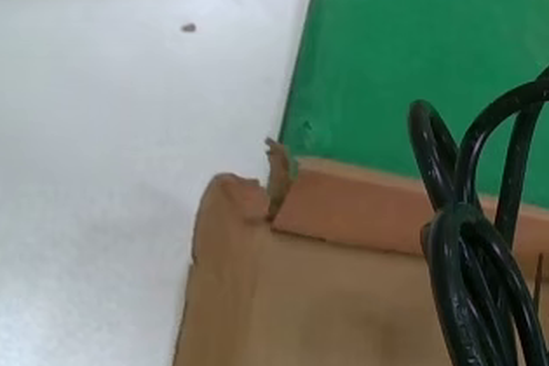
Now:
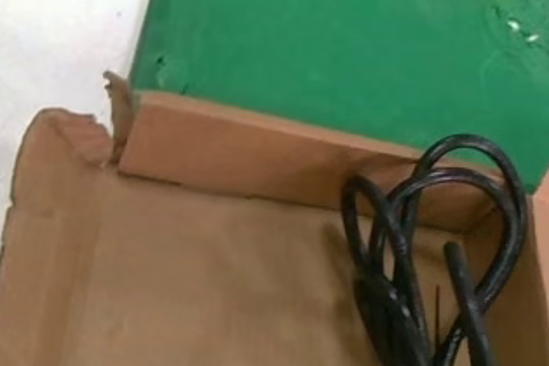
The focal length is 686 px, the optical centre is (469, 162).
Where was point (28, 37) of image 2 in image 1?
[194, 104]
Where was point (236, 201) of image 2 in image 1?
[374, 255]
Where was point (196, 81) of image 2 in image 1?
[336, 141]
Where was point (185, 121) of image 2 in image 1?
[337, 183]
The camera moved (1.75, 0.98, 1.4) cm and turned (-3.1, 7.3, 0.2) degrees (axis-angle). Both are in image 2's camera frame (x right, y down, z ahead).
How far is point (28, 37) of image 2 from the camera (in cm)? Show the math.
In image 1: (194, 104)
Lens distortion: too large to triangulate
Depth ≈ 29.7 cm
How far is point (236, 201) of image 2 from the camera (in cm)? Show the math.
In image 1: (374, 255)
Lens distortion: small
With the camera's turn undone = (374, 255) rotated by (3.1, -7.3, -0.2) degrees = (284, 220)
Parallax in x = 284 − 236 = 48 px
Pixels from centre = 284 − 469 = -185 px
Depth = (focal length × move right − pixels from centre × move ahead) / parallax = (686 × 1.75 − (-185) × 1.4) / 48 = (1200.5 − (-259)) / 48 = 1459.5 / 48 = 30.4 cm
